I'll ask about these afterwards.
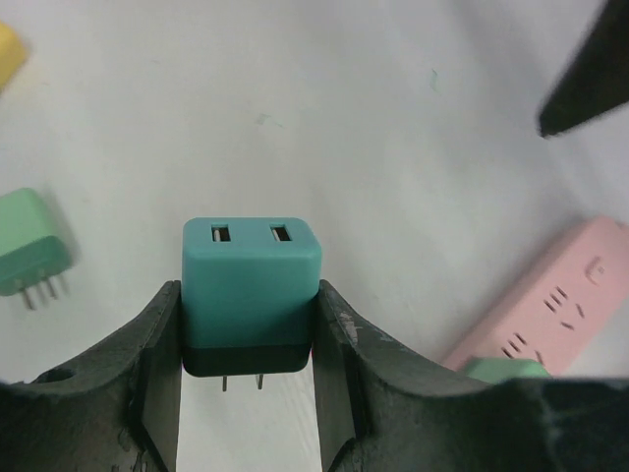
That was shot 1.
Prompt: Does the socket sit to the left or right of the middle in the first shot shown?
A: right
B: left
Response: A

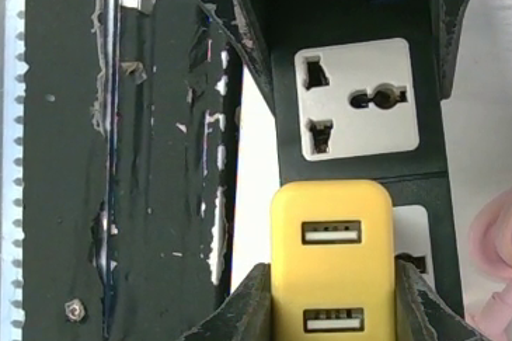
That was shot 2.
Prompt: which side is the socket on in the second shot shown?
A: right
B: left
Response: A

